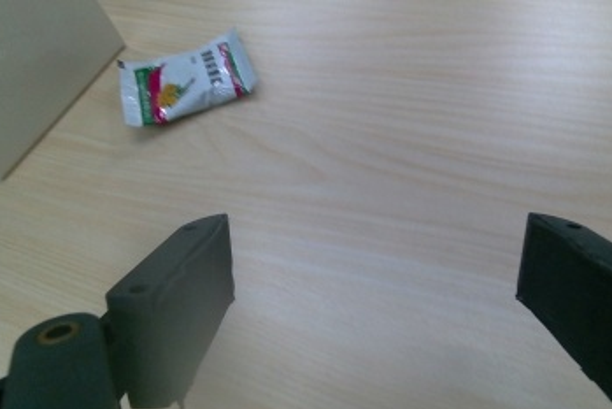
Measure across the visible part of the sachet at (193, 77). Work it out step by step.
True span ≈ 8.2 cm
Endpoints: (122, 97), (249, 62)
Span in the image = sqrt((249 - 122)^2 + (97 - 62)^2) = 132 px
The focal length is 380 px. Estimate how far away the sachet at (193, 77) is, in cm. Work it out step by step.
Distance from the camera = focal length * true span / span in the image = 380 * 8.2 / 132 = 23.6 cm
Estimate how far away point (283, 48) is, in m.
0.256
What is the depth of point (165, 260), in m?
0.076
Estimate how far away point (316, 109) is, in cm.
22.2
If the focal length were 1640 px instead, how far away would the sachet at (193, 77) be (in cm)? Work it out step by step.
Distance from the camera = focal length * true span / span in the image = 1640 * 8.2 / 132 = 101.9 cm
